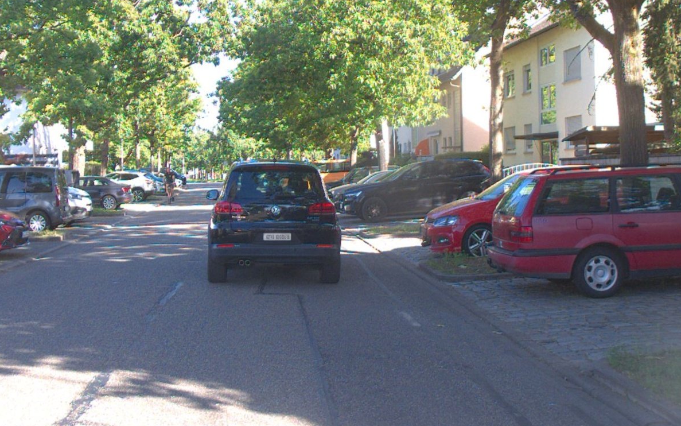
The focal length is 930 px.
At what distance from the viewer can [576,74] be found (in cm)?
4001

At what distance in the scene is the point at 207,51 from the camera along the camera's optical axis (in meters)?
42.8

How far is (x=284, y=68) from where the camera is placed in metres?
47.1

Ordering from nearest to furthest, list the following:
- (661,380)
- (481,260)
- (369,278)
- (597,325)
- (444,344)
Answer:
1. (661,380)
2. (444,344)
3. (597,325)
4. (369,278)
5. (481,260)

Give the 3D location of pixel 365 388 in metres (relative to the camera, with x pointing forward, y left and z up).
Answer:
(6.98, -0.18, -1.24)

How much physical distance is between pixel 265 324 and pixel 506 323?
2.57 metres

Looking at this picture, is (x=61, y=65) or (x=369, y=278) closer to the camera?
(x=369, y=278)

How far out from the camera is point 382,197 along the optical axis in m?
27.4

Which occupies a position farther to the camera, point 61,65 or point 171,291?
point 61,65

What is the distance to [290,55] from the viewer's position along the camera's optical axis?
1798 inches

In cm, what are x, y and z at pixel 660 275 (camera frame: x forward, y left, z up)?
(1119, -377, -70)

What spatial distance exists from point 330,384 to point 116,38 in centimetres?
4480

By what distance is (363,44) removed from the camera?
40673 millimetres

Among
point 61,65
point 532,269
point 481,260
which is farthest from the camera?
point 61,65

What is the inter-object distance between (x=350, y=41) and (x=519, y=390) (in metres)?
34.9

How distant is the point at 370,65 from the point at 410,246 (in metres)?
17.9

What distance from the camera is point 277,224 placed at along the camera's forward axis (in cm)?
1180

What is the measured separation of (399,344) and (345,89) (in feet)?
99.2

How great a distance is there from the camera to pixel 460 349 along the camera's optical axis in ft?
27.9

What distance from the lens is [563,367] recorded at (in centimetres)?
792

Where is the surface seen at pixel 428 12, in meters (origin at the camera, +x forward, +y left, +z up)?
(37.54, -3.59, 7.77)

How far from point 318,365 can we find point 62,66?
690 inches

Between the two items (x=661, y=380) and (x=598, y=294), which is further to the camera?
(x=598, y=294)
